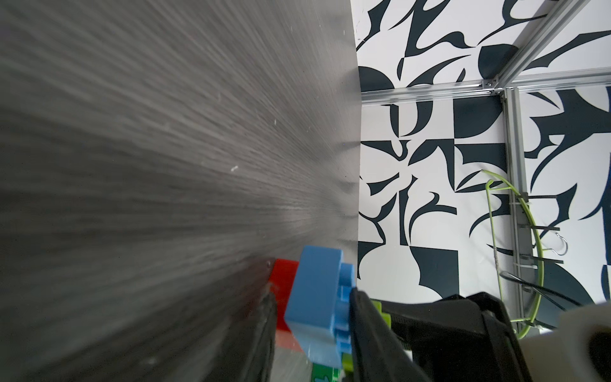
Input: How far away from the viewer does the red brick near (284, 284) sit? Tell me briefly.
Output: It's roughly 0.107m from the lens.
Input: quick check: the long blue studded brick near (314, 297) or the surface at (429, 320) closer to cam? Tell me briefly.
Output: The long blue studded brick near (314, 297) is closest.
Input: The surface at (524, 91) — depth? Tell me briefly.
Output: Roughly 0.642m from the viewpoint.
Input: What's the camera depth reading for the surface at (442, 320)? Tell me briefly.
Output: I'd say 0.131m.
Input: Give the depth of the surface at (145, 147) relative to the camera. Tell me briefly.
Output: Around 0.050m.
Input: From where this photo was taken, how far away is the surface at (543, 114)? Tell me briefly.
Output: Around 0.624m.
